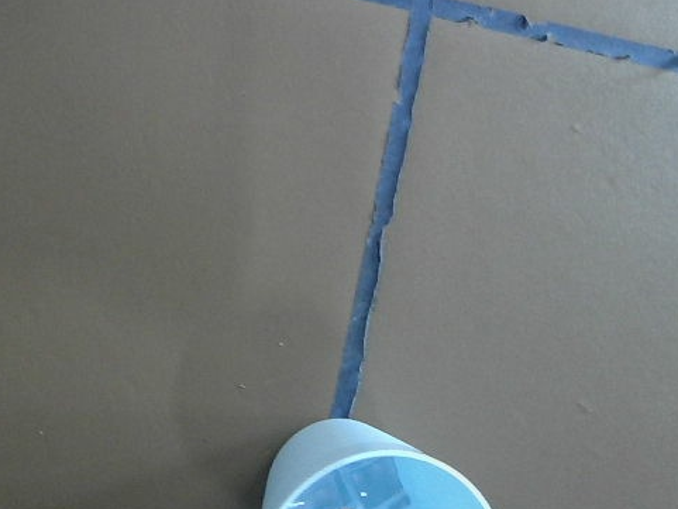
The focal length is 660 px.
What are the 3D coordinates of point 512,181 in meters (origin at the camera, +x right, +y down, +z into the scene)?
(0.077, -0.033, 0.295)

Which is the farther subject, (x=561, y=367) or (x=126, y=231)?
(x=561, y=367)

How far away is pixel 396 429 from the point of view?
0.29 m

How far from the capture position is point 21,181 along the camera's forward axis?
0.852 ft

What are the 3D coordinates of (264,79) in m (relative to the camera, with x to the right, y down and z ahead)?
(-0.032, -0.075, 0.276)

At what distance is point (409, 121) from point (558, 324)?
11.2 centimetres

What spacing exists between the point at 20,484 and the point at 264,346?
11.1 cm

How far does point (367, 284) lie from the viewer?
284 millimetres

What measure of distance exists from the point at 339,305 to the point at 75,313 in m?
0.11

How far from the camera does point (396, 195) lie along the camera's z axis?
0.938ft

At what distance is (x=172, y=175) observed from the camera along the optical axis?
270 mm

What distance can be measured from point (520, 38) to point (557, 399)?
0.16 metres

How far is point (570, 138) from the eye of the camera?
0.982ft

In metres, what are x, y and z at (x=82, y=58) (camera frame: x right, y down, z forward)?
(-0.106, -0.081, 0.264)

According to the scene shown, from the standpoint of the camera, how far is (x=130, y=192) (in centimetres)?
26.7

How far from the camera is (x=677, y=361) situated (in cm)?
30.7

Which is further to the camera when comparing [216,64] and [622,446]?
[622,446]

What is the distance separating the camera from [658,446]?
1.003 ft

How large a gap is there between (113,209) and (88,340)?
0.179 feet

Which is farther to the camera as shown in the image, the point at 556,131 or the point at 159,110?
the point at 556,131

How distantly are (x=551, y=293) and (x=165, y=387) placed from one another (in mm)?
172
